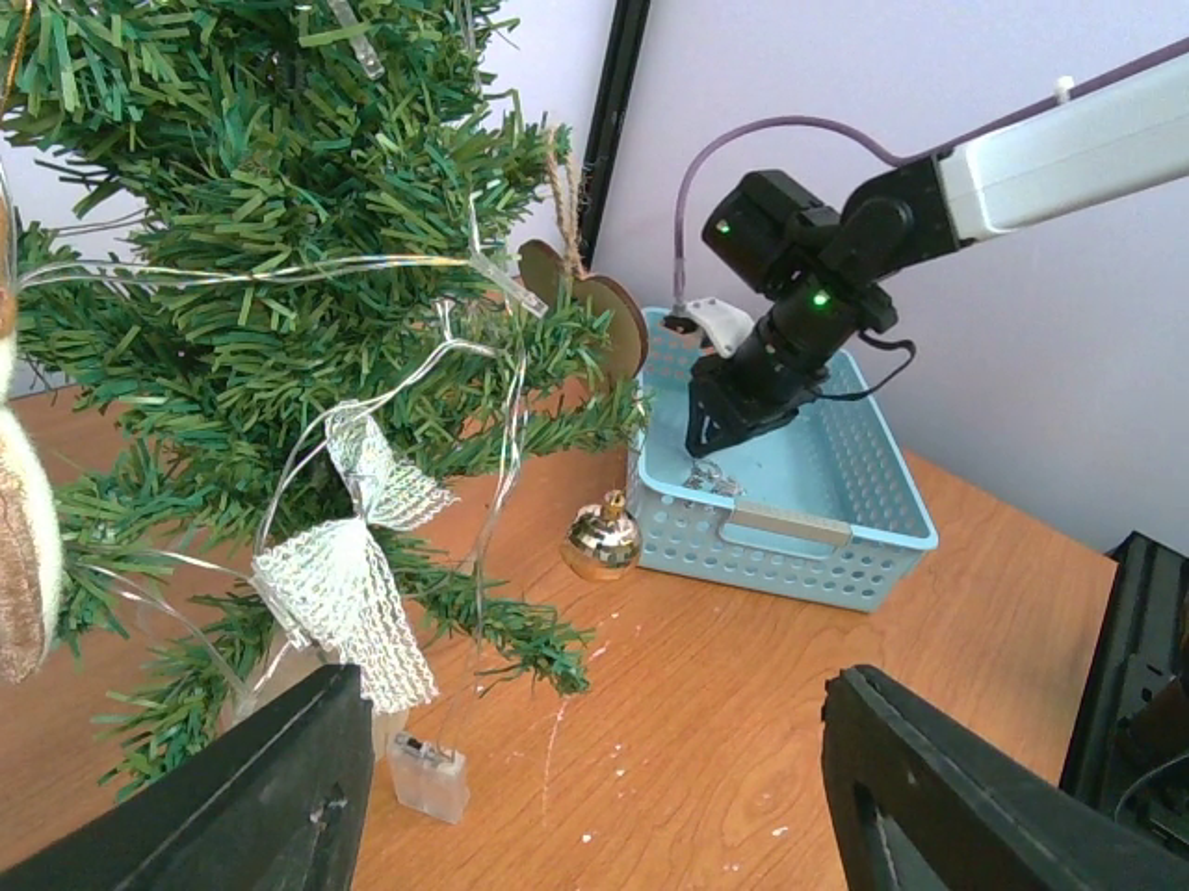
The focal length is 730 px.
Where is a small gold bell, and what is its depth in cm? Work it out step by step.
Pixel: (601, 548)
Edges: (567, 562), (637, 522)
Size in pixels = √((637 − 567)² + (562 − 522)²) = 81 px
Actual size ≈ 3.7 cm
Depth = focal length × actual size / size in pixels = 730 × 3.7 / 81 = 33.3 cm
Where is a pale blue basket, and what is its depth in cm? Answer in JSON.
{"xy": [827, 524], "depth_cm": 47.7}
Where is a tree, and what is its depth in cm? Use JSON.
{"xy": [130, 88], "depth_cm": 17.3}
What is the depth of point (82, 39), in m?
0.163
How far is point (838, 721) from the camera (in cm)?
9.5
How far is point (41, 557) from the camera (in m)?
0.163
